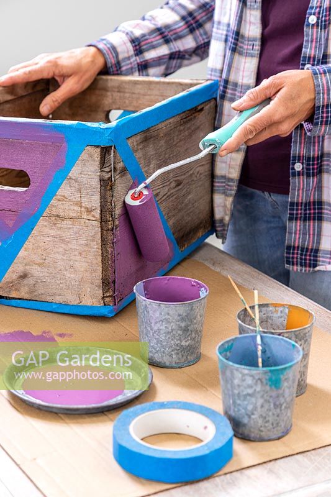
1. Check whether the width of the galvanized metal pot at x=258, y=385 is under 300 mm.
Yes
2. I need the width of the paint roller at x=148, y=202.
About 9.4 cm
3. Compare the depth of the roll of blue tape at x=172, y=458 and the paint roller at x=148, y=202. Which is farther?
The paint roller
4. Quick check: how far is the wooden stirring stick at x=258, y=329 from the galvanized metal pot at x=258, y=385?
About 8.7 cm
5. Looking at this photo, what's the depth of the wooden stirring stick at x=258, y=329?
About 111.5 cm
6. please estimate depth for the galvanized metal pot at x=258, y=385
About 104.4 cm
